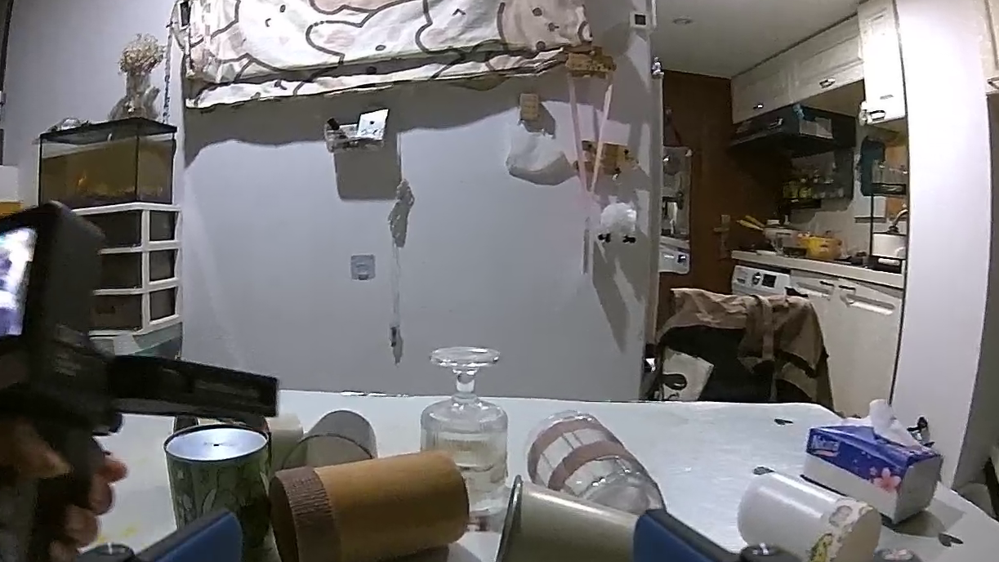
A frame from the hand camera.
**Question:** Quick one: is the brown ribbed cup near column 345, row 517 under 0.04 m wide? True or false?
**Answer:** false

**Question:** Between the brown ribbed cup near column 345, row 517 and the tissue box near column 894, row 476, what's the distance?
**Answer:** The brown ribbed cup near column 345, row 517 and the tissue box near column 894, row 476 are 0.43 m apart.

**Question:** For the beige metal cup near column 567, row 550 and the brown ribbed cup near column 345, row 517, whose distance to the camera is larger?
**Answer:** Comparing how far the beige metal cup near column 567, row 550 and the brown ribbed cup near column 345, row 517 are from the camera, the farther is the brown ribbed cup.

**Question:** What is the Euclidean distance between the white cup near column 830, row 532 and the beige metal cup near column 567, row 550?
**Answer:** Straight-line distance, the white cup near column 830, row 532 to the beige metal cup near column 567, row 550: 0.18 m.

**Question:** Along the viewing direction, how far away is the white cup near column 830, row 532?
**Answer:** The depth of the white cup near column 830, row 532 is 0.31 m.

